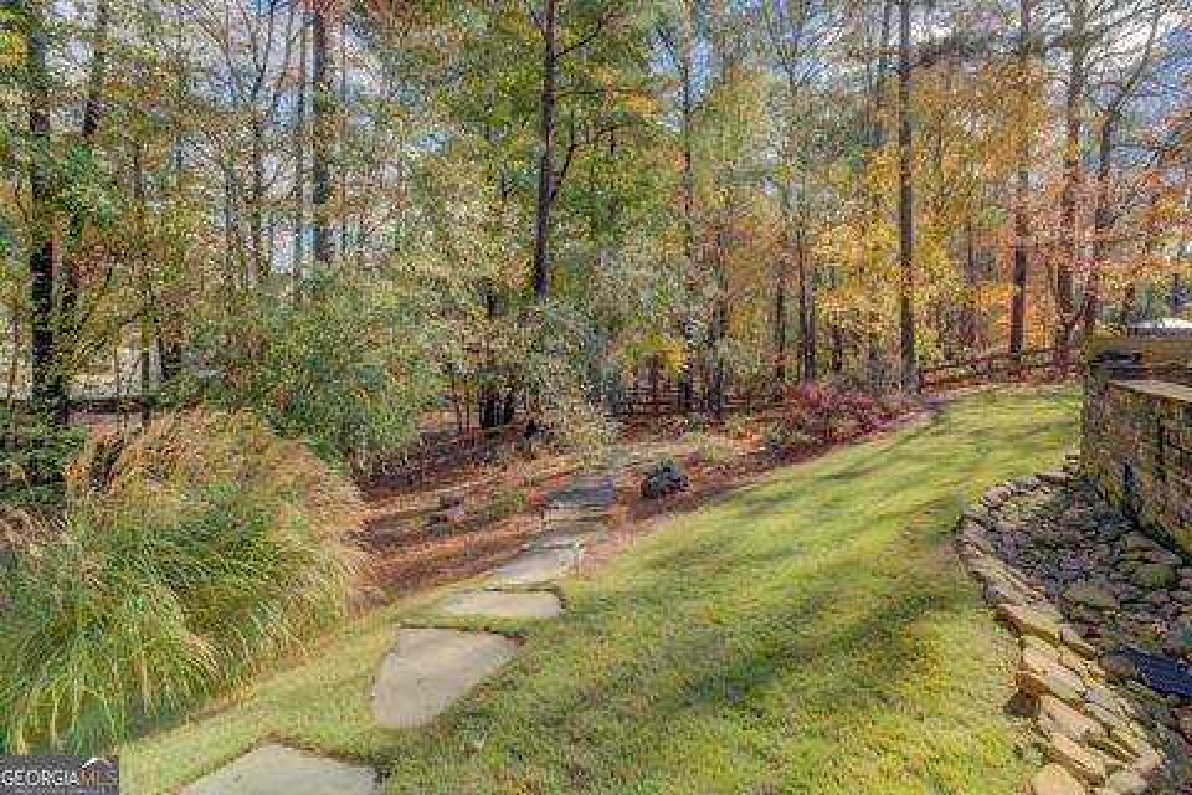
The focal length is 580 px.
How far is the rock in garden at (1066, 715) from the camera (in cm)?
222.1
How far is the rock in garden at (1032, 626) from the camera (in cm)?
284.5
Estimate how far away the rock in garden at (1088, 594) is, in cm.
337.3
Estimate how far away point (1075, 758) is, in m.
2.031
